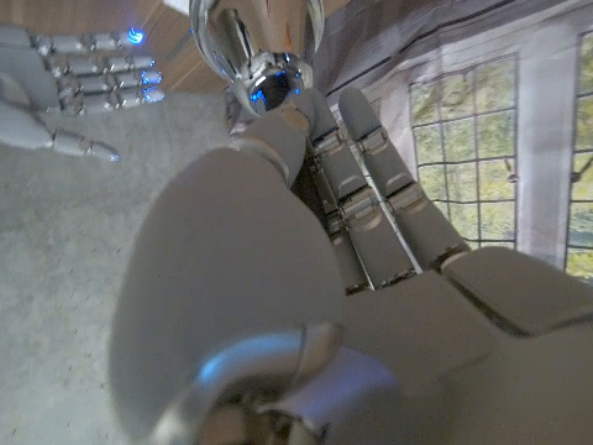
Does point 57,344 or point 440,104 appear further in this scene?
point 57,344

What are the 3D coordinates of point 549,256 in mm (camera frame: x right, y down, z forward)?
(421, 52, 427)

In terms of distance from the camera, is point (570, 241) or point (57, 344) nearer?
point (570, 241)

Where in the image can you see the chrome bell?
[250,61]

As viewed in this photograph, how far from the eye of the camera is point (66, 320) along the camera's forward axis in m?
0.734

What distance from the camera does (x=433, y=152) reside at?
496 millimetres

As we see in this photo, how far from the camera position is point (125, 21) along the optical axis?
543 millimetres

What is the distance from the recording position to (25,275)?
2.256 feet

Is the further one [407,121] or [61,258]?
[61,258]

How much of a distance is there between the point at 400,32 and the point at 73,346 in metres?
1.010

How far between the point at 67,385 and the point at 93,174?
0.502m

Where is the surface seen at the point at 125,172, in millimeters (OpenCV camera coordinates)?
(-495, -133, 841)

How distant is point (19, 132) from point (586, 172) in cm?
70.5

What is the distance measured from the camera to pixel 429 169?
0.514 meters

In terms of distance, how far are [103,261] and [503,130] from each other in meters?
0.963

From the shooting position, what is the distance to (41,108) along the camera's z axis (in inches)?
13.34

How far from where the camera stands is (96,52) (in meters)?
0.361

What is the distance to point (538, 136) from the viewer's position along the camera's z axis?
15.25 inches
